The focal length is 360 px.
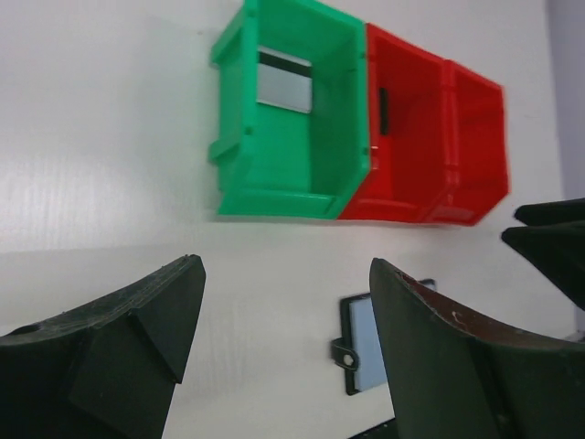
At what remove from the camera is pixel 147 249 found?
0.28 meters

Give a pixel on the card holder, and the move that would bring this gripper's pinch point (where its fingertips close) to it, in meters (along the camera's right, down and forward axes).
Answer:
(358, 340), offset (0.072, 0.111, 0.238)

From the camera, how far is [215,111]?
0.32 m

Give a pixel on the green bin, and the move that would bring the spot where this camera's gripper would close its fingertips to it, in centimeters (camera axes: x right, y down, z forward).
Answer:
[292,174], offset (0.1, -6.5, 21.1)

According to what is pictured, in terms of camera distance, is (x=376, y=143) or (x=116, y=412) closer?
(x=116, y=412)

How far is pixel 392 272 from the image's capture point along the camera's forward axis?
4.67 inches

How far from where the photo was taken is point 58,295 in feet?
0.82

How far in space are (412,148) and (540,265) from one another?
0.623ft

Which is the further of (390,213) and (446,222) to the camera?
(446,222)

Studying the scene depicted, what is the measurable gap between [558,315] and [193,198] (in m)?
0.70

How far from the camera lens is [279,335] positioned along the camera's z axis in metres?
0.34

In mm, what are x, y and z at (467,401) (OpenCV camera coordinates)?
(30, 31, 62)

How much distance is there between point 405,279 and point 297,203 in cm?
21.0

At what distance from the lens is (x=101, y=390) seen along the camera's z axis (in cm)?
7.3

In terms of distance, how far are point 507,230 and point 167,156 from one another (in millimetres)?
292

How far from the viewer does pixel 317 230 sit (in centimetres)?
37.5

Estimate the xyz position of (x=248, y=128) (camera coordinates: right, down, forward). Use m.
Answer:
(-0.034, -0.067, 0.254)

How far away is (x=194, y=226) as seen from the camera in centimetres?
30.6

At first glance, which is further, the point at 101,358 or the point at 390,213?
the point at 390,213
